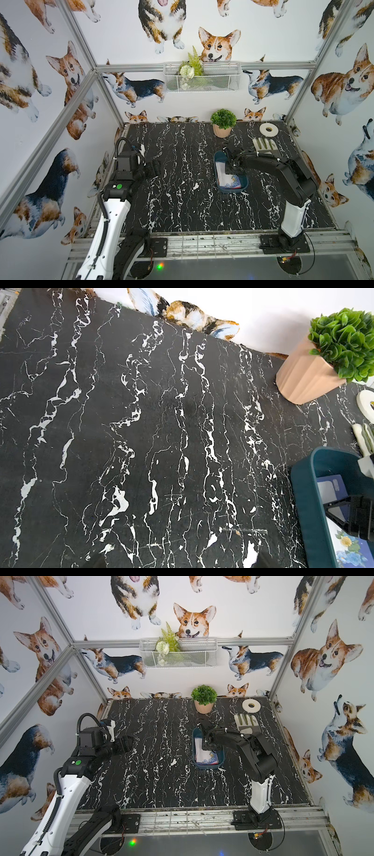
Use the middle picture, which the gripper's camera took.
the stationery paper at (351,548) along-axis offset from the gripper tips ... 0.189 meters
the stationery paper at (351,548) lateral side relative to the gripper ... right
